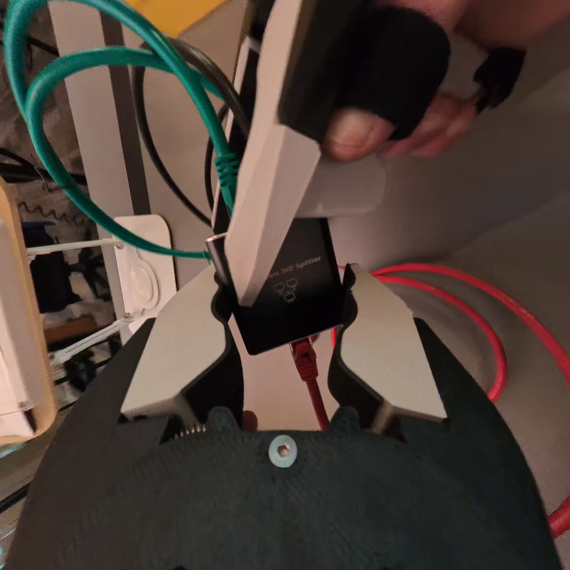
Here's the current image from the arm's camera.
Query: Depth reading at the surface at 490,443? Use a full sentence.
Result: The image puts the surface at 490,443 at a depth of 5.4 cm.
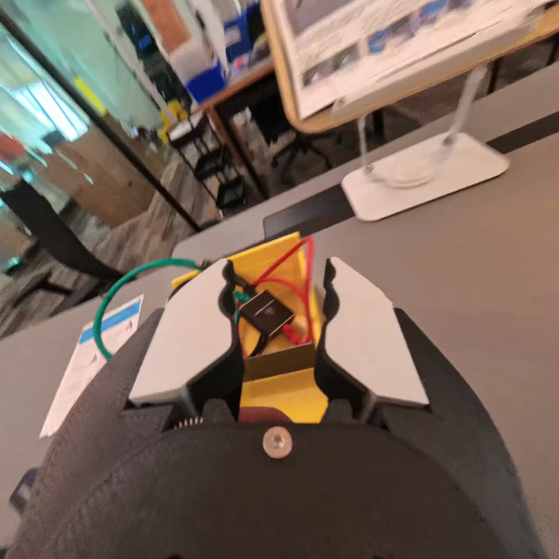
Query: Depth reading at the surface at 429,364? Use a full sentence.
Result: The image puts the surface at 429,364 at a depth of 6.9 cm.
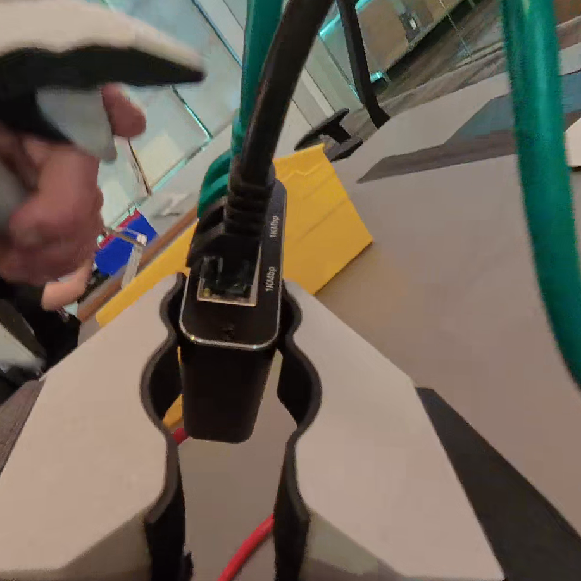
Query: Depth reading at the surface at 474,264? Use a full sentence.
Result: The image puts the surface at 474,264 at a depth of 35.9 cm.
